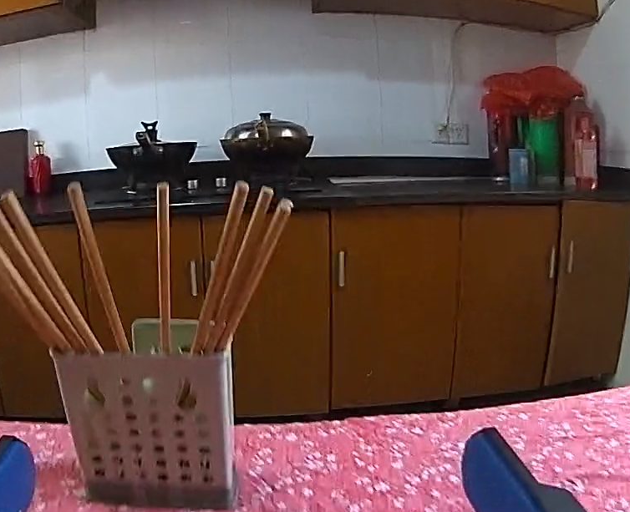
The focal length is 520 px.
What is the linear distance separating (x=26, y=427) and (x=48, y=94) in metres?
1.839

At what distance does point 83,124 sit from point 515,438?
6.513 feet

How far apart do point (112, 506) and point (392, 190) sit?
1.389 m

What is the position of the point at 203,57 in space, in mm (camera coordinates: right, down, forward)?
(-429, -807, 1940)

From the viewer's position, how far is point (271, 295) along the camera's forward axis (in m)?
1.562

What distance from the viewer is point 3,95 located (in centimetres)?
185.7

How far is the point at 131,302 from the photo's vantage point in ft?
4.949

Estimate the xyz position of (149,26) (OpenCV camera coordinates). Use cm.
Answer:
(-64.9, -95.3, 188.8)

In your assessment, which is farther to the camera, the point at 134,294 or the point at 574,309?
the point at 574,309

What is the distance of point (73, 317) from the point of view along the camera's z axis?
33.5 cm

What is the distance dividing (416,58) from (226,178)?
97.8cm

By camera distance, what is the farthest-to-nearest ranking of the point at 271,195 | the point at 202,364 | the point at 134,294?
the point at 134,294 > the point at 202,364 > the point at 271,195

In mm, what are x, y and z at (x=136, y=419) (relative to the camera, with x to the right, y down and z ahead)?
(-132, 122, 356)

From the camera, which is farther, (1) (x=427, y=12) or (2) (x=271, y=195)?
(1) (x=427, y=12)

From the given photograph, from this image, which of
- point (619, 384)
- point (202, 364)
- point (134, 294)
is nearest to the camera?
point (202, 364)

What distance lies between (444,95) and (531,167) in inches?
18.99

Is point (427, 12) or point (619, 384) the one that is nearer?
point (619, 384)

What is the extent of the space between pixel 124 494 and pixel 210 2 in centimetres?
198.7

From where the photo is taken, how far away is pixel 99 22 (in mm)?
1857

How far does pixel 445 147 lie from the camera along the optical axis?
2.124 metres

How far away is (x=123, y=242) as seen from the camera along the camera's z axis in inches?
57.90

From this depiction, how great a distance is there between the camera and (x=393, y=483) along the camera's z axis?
41.9 centimetres

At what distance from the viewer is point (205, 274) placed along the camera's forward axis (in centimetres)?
152.6
